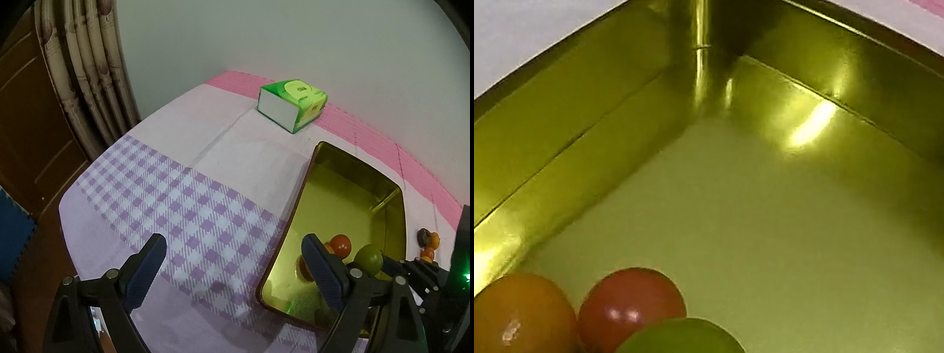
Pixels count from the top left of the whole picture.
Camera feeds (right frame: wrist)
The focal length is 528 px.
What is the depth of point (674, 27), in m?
0.213
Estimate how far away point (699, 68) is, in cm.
23.1
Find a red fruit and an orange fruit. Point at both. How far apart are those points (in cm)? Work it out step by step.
Red fruit: at (632, 307), depth ≈ 14.4 cm
Orange fruit: at (516, 341), depth ≈ 13.8 cm
Gap in the image plane ≈ 3.3 cm
Depth gap = 14.4 - 13.8 = 0.6 cm
Straight-line distance = √(gap in the image plane² + depth gap²) = √(3.3² + 0.6²) = 3.4 cm
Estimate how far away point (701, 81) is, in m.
0.227
